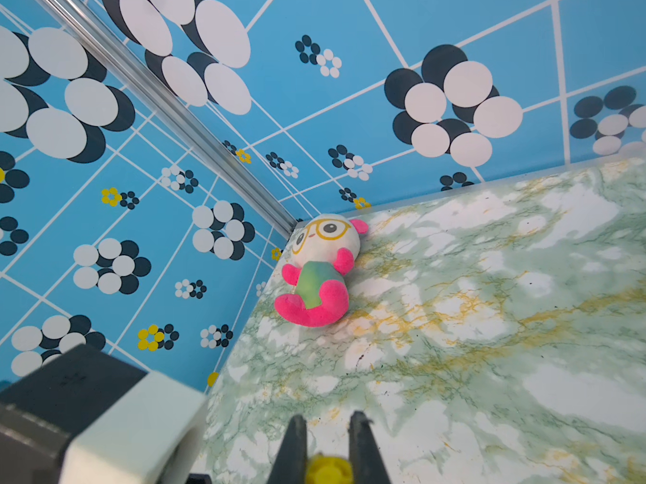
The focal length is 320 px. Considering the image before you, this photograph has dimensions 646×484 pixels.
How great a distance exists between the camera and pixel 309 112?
532mm

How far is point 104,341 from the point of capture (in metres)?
0.56

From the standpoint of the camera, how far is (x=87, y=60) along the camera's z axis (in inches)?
22.22

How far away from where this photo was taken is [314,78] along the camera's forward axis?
0.48 metres

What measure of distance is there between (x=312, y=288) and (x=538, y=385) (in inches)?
10.99

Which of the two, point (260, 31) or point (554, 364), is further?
point (260, 31)

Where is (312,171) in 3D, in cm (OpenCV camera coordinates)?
(-2.0, -13.3, 64.4)

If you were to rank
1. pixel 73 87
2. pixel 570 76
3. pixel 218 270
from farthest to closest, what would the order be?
pixel 218 270
pixel 73 87
pixel 570 76

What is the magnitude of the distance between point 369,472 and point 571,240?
36.1cm

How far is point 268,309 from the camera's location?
632 mm

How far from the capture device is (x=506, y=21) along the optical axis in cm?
33.4

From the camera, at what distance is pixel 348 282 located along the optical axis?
1.703ft

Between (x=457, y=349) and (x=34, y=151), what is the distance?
2.203 feet

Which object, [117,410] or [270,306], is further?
[270,306]

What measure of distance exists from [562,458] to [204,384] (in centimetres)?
62.2

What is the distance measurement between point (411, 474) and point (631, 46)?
0.43 metres

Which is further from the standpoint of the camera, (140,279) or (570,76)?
(140,279)

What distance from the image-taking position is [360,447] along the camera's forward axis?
0.252ft

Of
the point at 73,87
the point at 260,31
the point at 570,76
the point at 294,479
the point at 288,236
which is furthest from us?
the point at 288,236

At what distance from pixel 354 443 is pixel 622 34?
419 millimetres

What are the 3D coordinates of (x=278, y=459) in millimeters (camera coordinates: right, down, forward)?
(-10, 47, 72)

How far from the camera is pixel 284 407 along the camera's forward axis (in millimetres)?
450

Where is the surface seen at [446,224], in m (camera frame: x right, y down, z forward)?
(0.176, -0.023, 0.456)
